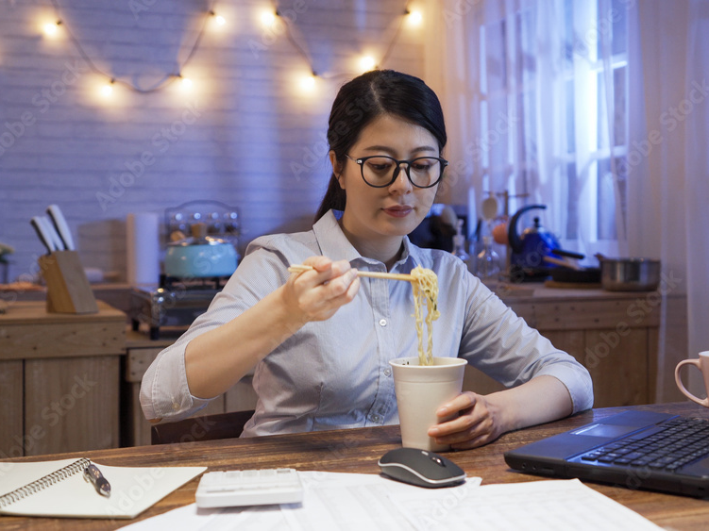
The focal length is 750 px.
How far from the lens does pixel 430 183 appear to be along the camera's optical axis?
137 centimetres

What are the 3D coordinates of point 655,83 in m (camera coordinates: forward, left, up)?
(2.56, -1.05, 0.64)

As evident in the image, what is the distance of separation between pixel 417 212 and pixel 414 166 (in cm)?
9

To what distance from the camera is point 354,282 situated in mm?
1006

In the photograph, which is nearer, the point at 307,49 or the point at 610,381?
the point at 610,381

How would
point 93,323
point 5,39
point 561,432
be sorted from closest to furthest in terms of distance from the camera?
1. point 561,432
2. point 93,323
3. point 5,39

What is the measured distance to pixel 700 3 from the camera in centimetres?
226

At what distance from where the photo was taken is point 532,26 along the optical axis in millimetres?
3493

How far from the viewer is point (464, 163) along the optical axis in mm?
4216

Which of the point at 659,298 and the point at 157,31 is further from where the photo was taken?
the point at 157,31

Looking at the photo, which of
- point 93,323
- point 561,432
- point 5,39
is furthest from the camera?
point 5,39

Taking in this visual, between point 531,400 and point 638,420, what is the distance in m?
0.17

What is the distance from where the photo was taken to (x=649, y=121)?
260 centimetres

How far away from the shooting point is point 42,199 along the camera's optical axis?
4.14 meters

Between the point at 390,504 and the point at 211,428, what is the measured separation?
2.32 ft

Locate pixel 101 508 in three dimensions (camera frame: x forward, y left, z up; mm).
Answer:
(823, 271, -262)

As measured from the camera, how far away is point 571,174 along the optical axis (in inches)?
128

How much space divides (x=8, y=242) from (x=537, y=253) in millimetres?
2798

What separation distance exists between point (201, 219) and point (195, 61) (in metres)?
0.91

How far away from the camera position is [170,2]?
4.34 m

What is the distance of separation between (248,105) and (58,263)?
2.29m

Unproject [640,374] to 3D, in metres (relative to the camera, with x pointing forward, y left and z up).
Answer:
(2.61, -1.02, -0.39)

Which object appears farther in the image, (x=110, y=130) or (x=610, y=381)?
(x=110, y=130)
